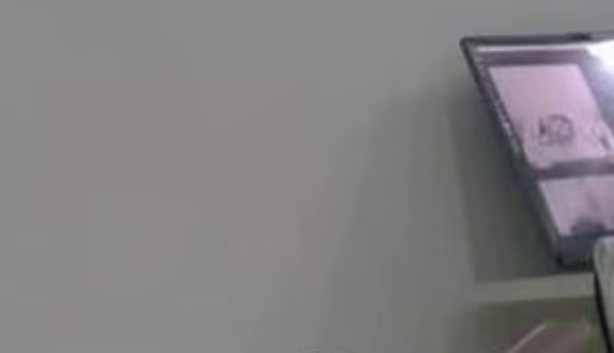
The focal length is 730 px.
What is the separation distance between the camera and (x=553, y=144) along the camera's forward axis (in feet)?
2.380

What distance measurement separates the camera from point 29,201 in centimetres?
60.5

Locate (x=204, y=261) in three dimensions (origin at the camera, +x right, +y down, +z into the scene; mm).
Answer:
(-93, 76, 646)

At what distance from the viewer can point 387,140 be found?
736 mm

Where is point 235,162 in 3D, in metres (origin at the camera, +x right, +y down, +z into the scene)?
(-0.067, -0.013, 0.672)

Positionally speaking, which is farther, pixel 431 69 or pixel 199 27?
pixel 431 69

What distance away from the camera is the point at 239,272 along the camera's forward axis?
65.7cm

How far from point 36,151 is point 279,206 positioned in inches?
8.93

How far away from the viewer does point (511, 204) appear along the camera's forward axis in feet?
2.541

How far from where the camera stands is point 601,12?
868 mm

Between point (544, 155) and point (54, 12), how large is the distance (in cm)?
46.3

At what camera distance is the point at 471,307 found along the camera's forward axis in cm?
72.3

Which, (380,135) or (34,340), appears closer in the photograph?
(34,340)

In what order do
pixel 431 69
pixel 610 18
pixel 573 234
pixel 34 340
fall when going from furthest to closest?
pixel 610 18
pixel 431 69
pixel 573 234
pixel 34 340

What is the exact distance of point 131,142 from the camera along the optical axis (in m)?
0.640

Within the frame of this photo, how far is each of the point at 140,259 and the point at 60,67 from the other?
0.187 m

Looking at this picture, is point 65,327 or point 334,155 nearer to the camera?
point 65,327

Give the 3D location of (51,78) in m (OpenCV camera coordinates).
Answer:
(-0.227, -0.089, 0.627)

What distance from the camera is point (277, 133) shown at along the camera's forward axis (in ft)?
2.274

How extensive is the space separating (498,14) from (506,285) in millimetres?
301

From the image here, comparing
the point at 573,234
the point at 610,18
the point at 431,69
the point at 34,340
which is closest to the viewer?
the point at 34,340

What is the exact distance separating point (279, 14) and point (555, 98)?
0.275 meters

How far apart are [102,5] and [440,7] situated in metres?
0.344
